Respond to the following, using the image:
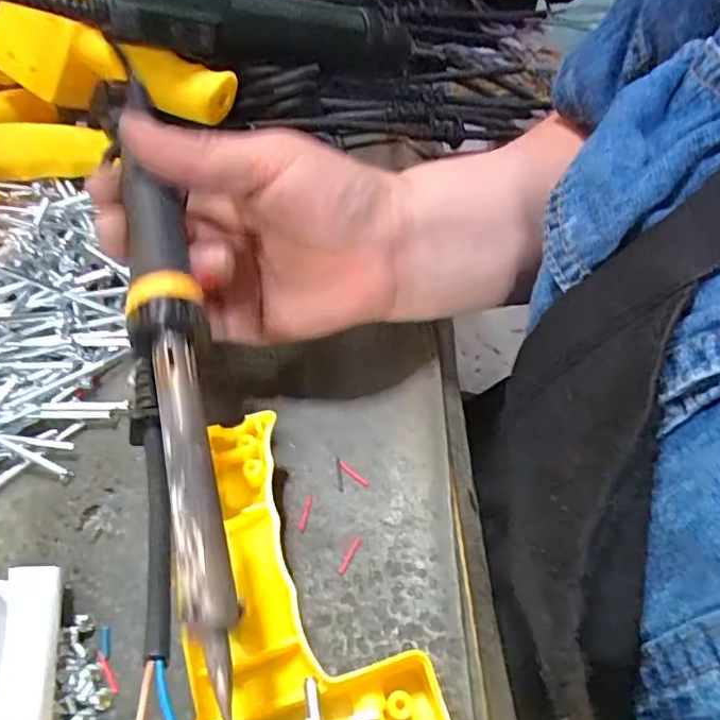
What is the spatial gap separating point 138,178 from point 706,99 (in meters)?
0.18

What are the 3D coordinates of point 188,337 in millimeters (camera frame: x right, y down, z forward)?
(-51, -7, 173)

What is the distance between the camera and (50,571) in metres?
0.20

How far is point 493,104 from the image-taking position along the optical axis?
0.46 meters

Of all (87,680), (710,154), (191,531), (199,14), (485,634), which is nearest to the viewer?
(191,531)

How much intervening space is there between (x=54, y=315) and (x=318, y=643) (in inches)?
7.57

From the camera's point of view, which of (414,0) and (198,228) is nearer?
(198,228)

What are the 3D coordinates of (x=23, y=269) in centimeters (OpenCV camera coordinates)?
(-16.6, -4.5, 28.7)

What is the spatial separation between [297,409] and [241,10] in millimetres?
254

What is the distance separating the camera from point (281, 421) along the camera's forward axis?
0.859 feet

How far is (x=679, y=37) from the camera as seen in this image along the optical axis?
0.728 feet

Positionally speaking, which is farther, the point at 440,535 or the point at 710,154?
the point at 440,535

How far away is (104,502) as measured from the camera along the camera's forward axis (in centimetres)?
23.0

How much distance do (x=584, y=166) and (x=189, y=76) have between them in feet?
0.88

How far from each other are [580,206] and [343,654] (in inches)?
6.52

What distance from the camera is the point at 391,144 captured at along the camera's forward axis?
410 millimetres

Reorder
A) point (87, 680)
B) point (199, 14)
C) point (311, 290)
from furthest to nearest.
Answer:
1. point (199, 14)
2. point (311, 290)
3. point (87, 680)

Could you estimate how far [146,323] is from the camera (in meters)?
0.17

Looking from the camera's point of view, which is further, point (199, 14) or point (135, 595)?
point (199, 14)

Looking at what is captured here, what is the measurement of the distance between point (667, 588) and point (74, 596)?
191mm

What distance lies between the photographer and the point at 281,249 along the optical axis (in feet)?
0.78

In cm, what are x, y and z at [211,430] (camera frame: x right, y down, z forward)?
(-5.7, 2.7, 22.7)

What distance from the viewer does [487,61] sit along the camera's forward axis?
56.4 cm
